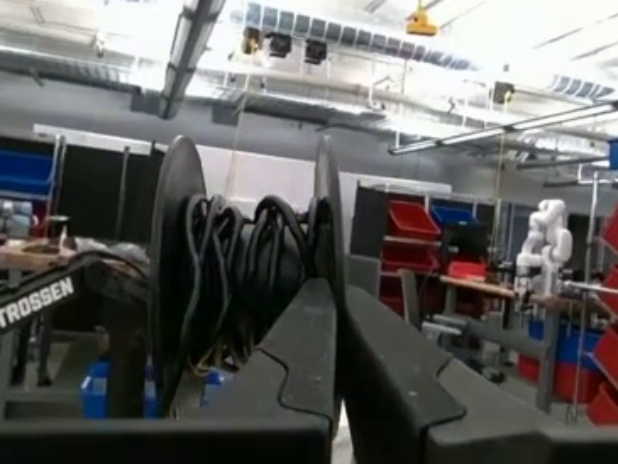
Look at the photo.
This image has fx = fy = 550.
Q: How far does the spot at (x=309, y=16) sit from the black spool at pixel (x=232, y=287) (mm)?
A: 4514 mm.
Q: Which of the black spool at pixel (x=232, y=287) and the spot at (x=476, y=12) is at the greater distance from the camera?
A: The spot at (x=476, y=12).
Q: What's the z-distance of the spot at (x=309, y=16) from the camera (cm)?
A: 429.1 cm.
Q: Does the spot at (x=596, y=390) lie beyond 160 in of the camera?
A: No.
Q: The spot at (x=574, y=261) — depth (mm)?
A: 3427 mm.
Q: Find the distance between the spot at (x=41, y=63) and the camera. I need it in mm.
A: 4958 mm.
